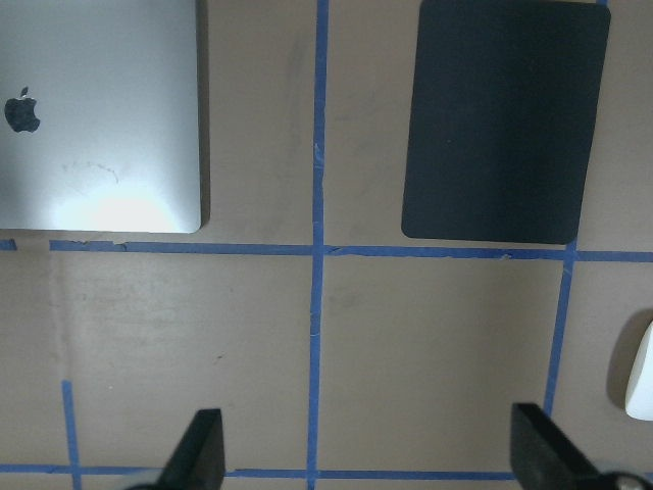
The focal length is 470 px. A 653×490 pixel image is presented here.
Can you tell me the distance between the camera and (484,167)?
426mm

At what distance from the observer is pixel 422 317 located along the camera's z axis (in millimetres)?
461

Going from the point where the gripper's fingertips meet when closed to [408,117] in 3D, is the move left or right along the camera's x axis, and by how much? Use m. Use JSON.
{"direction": "right", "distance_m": 0.059}

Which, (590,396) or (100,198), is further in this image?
(590,396)

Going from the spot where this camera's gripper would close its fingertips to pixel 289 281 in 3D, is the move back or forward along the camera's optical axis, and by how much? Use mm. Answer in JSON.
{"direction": "forward", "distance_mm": 292}

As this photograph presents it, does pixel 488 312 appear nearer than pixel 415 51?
No

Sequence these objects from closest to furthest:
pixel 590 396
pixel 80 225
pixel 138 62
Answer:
pixel 138 62, pixel 80 225, pixel 590 396

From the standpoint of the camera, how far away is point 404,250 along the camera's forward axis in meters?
0.446

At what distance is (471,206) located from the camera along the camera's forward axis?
435mm

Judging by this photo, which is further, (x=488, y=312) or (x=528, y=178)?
(x=488, y=312)

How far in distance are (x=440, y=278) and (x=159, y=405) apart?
12.13 inches

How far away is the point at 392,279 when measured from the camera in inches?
17.79

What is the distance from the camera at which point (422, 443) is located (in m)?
0.491

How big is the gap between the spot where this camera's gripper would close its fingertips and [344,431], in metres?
0.354

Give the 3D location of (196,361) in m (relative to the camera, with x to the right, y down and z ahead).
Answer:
(-0.131, 0.116, 0.470)

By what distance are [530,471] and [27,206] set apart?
455 millimetres

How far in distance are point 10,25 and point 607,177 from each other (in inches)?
21.14

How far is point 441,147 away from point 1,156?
391mm

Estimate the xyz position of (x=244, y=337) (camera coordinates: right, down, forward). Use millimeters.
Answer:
(-82, 90, 464)

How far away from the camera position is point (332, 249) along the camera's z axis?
17.53 inches

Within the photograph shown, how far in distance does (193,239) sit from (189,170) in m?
0.064

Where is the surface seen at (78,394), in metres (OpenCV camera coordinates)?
(-0.253, 0.151, 0.477)

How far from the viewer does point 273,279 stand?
1.481ft

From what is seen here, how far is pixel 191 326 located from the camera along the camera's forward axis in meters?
0.461

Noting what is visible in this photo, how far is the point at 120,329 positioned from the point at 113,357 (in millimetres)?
32

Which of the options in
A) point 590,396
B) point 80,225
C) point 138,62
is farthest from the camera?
point 590,396

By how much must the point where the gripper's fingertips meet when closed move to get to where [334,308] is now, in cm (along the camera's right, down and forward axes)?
(-0.6, 0.4, 29.8)
